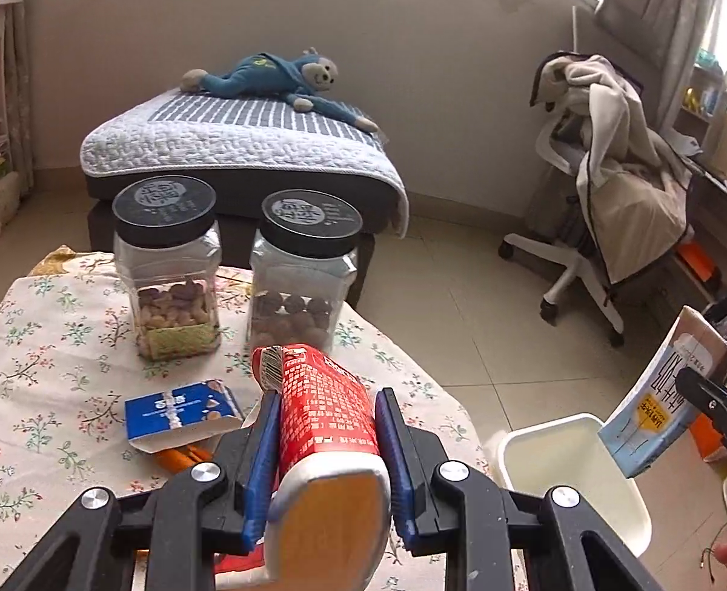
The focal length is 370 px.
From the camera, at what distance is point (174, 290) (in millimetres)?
297

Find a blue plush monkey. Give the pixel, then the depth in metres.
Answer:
[271, 79], 0.736 metres

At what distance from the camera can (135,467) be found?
0.252 meters

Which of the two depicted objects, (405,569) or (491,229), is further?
(491,229)

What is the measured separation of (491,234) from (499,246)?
0.081 meters

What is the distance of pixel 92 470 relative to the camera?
234 millimetres

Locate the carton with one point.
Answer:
(667, 394)

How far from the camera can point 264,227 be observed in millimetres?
309

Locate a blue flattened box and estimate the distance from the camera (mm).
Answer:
[183, 408], 282 mm

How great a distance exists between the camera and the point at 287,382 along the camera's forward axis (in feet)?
0.392

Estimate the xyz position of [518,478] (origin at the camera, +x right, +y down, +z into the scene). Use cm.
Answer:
(23.4, 26.4, 47.0)

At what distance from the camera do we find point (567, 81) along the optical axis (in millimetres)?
855

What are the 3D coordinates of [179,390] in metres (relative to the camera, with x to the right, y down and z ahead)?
(-0.167, 0.086, 0.303)

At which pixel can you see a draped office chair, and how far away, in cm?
(609, 200), 78.2 cm

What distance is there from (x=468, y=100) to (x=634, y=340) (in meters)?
1.076

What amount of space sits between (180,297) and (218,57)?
94.2 centimetres

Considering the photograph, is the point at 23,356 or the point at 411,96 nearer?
the point at 23,356

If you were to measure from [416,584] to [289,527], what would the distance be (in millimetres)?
258

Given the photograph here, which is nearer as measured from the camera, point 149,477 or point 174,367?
point 149,477

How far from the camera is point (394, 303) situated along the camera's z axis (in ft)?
3.089

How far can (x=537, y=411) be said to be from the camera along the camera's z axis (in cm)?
79.2

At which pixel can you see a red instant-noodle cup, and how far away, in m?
(326, 473), 0.075 m
